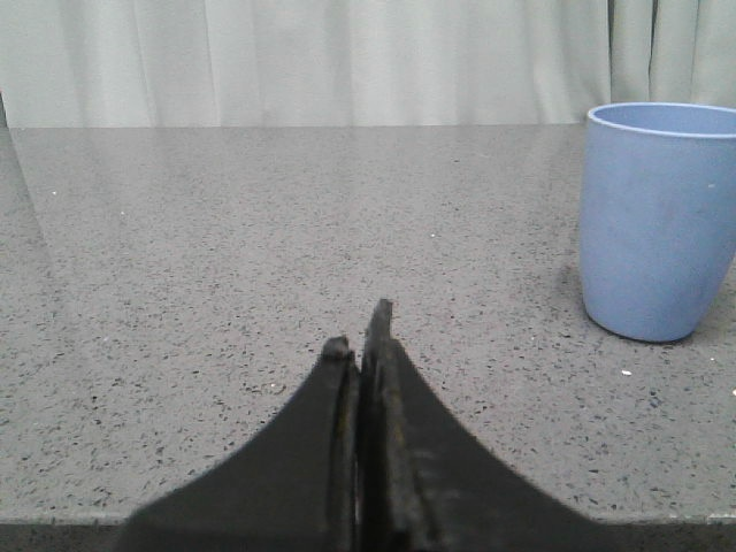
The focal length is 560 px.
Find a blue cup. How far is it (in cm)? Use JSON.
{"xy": [658, 219], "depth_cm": 24.6}
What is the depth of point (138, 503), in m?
0.195
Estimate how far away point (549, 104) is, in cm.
75.9
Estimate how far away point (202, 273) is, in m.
0.360
